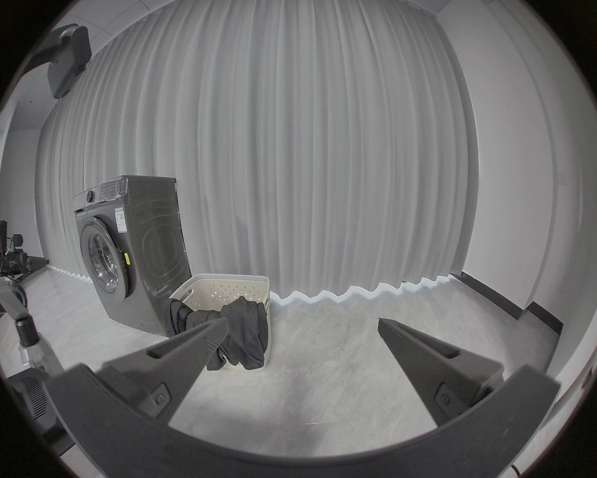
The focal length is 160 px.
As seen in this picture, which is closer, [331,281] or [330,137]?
[330,137]

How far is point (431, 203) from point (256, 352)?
4.313 feet

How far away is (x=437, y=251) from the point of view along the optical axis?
1.055 metres

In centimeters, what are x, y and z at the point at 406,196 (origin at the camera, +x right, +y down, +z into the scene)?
(70.4, -28.1, 92.7)

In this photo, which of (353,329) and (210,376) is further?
(353,329)

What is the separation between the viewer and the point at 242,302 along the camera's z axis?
1.616 feet

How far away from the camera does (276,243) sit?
3.214ft

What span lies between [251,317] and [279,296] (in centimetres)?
63.9

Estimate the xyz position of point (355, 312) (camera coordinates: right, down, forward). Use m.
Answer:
(0.353, 0.461, 0.932)

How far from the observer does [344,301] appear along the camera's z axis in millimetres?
1055

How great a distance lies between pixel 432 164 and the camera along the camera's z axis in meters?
0.848

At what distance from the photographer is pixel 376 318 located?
2.839ft

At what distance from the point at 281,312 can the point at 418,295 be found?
102.5cm

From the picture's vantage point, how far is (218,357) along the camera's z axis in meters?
0.438

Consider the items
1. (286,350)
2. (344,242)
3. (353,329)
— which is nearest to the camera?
(286,350)

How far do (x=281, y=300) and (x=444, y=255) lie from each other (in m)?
1.363

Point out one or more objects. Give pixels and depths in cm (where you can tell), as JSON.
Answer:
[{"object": "basket", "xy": [224, 293], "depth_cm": 72.3}, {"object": "dark skirting", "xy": [499, 300]}]

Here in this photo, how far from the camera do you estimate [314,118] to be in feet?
2.493
